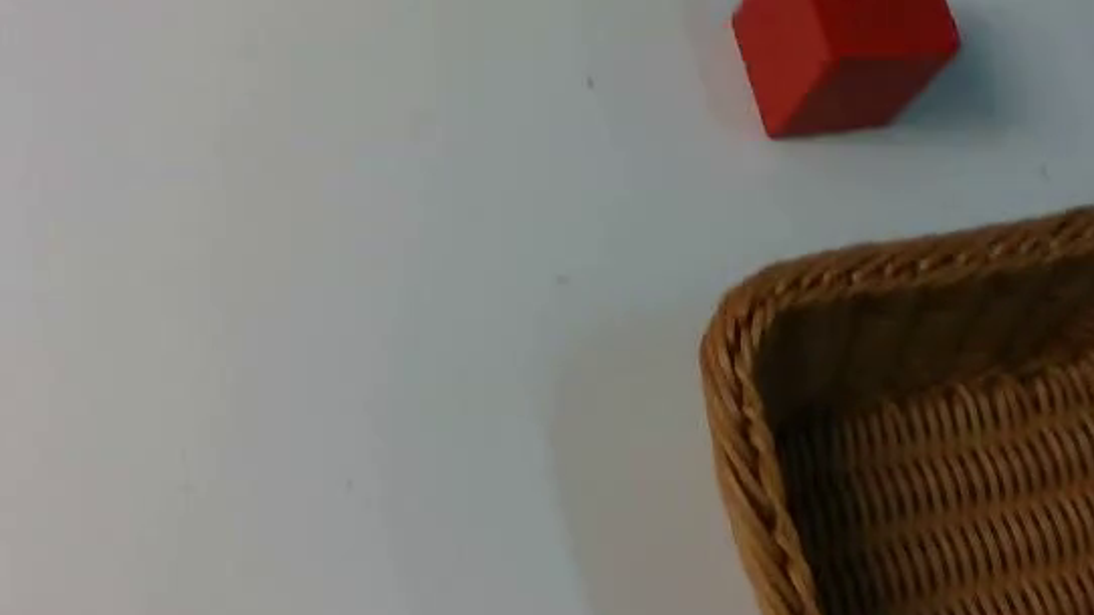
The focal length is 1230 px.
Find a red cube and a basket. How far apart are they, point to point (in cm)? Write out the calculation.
Red cube: pixel (842, 41), depth ≈ 38.6 cm
Basket: pixel (1010, 571), depth ≈ 39.4 cm
Offset across the image ≈ 17.4 cm
Depth offset = 39.4 - 38.6 = 0.8 cm
Total distance = sqrt(offset across the image^2 + depth offset^2) = sqrt(17.4^2 + 0.8^2) = 17.4 cm
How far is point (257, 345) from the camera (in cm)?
35.5
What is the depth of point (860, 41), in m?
0.388
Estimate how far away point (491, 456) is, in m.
0.364
